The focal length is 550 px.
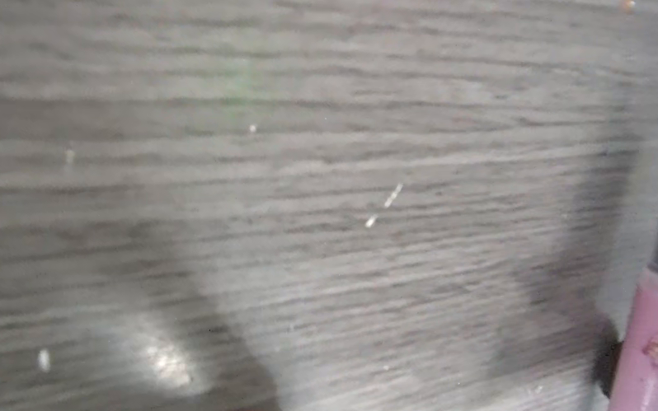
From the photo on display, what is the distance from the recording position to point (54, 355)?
72 millimetres

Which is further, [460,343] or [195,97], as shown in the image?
[460,343]

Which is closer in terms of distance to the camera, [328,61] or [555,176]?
[328,61]

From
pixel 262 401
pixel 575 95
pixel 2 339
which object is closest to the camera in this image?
pixel 2 339

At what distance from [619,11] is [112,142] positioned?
0.326ft

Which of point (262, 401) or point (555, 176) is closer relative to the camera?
point (262, 401)

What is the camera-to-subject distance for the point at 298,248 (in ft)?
0.298

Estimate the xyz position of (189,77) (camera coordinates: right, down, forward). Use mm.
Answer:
(-19, -16, 71)

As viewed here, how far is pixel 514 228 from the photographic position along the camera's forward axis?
0.121m

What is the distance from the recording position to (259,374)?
3.74 inches

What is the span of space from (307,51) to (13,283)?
5.0 cm

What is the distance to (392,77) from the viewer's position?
0.090m

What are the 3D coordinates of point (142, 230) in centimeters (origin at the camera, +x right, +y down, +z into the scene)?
(-2.6, 0.3, 7.4)

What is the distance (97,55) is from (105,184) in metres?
0.015

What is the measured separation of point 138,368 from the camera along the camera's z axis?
0.081 metres

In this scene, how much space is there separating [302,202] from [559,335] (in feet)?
0.292

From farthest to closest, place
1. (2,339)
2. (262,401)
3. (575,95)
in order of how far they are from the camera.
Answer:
(575,95)
(262,401)
(2,339)

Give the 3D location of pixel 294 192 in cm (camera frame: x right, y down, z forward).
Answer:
(-0.6, -0.2, 8.7)

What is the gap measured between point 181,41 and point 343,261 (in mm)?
45

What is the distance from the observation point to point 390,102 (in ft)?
0.300

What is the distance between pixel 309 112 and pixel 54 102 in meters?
0.036

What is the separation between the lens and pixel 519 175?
11.6 cm

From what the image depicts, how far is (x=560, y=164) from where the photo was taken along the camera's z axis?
0.122 metres
